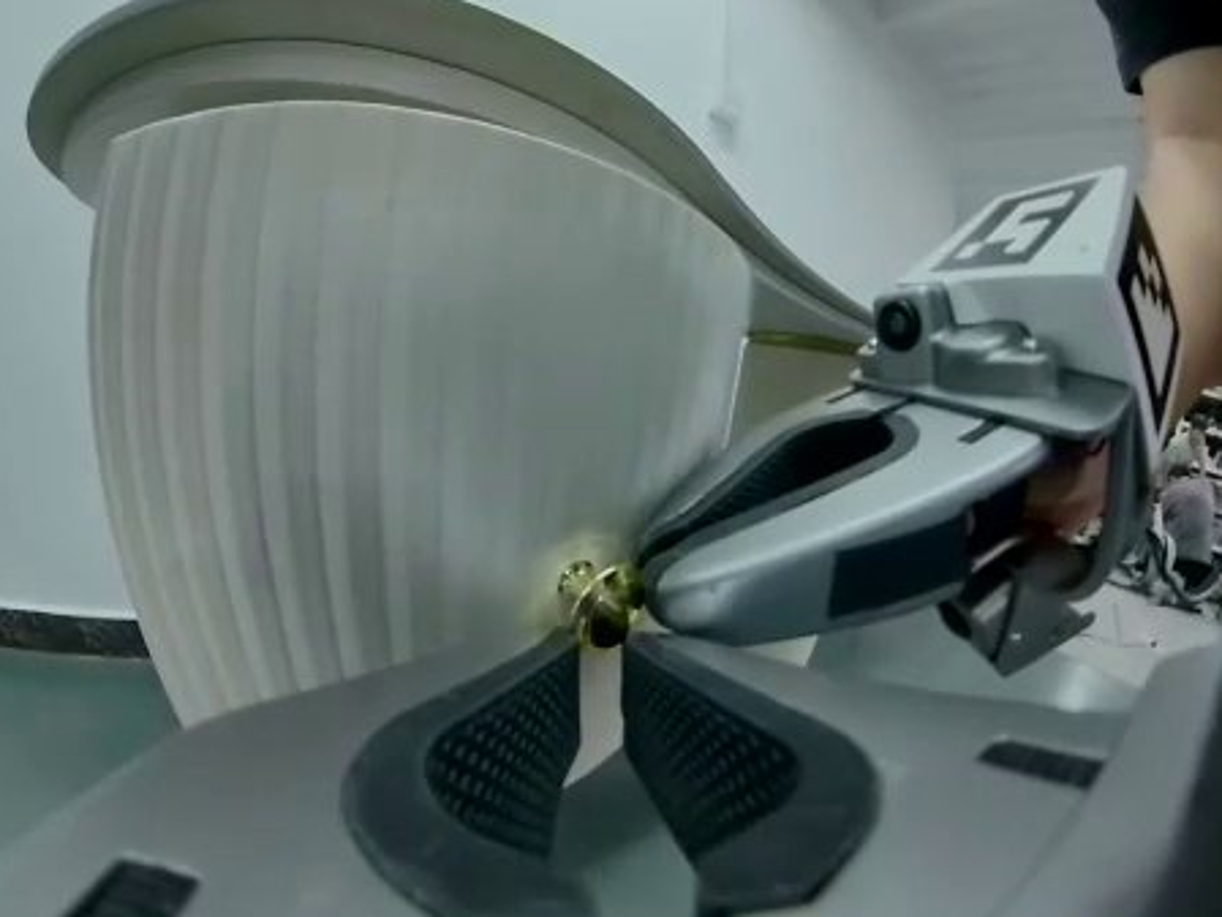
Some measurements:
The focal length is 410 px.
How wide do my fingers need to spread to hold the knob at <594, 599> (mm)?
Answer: 20 millimetres
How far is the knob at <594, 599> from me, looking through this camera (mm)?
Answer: 94 millimetres
